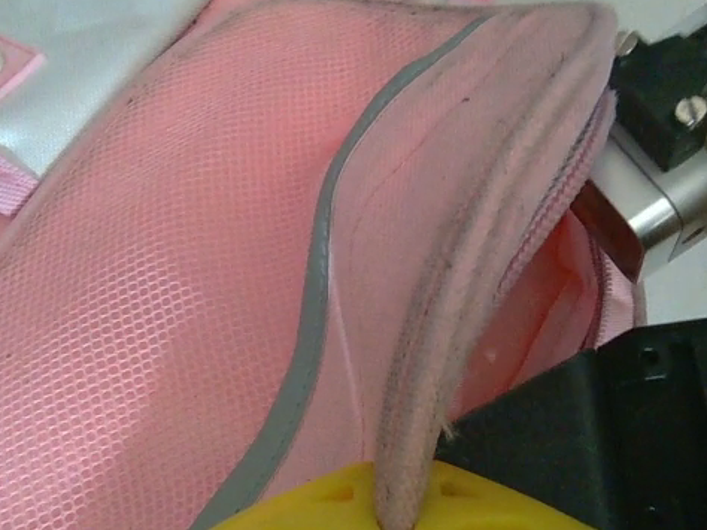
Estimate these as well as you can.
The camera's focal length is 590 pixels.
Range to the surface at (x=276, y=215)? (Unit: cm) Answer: Estimated at 16.3 centimetres.
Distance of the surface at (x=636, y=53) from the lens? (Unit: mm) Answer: Somewhere near 111 millimetres.
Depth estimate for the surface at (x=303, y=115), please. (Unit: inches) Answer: Its depth is about 6.7 inches.
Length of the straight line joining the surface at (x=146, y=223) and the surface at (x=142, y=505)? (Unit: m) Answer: Around 0.070 metres, point to point.
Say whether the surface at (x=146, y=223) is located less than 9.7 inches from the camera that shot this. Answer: Yes
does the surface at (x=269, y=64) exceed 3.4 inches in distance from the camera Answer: Yes
